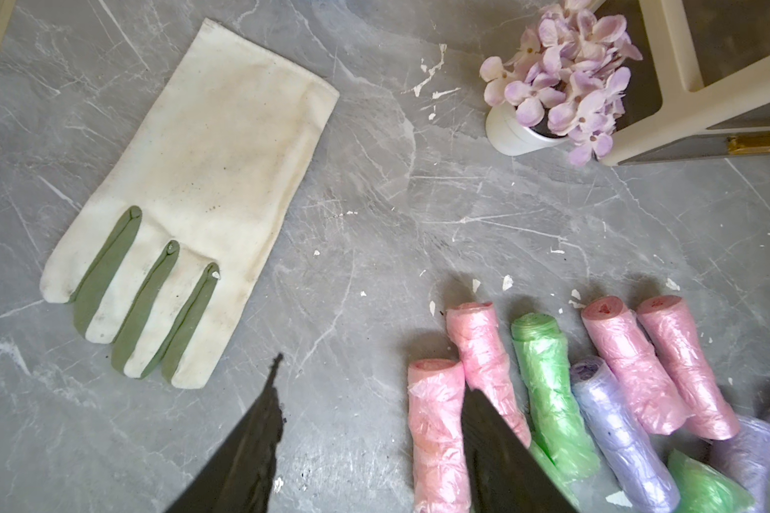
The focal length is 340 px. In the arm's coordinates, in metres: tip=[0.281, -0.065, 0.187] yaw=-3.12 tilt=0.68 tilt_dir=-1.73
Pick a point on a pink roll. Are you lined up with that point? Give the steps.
Pink roll: pixel (433, 435)
Going straight down, the gripper lands at: (335, 331)
Gap right in the image ≈ 0.070 m
Gap up in the image ≈ -0.066 m
Image right, in the arm's axes = (cos(yaw), sin(yaw)) = (cos(-3.12), sin(-3.12)) = (-1.000, -0.022)
Image up, in the arm's axes = (-sin(yaw), cos(yaw)) = (0.022, -1.000)
Move = gap right × image right + gap up × image up = 0.070 × (-1.000, -0.022) + (-0.066) × (0.022, -1.000) = (-0.071, 0.064) m
New position = tip + move = (0.281, -0.065) + (-0.071, 0.064) = (0.210, -0.001) m
Length of the move = √((-0.071)² + 0.064²) = 0.096 m
Lined up (within 0.02 m)? 0.096 ≥ 0.02, so no
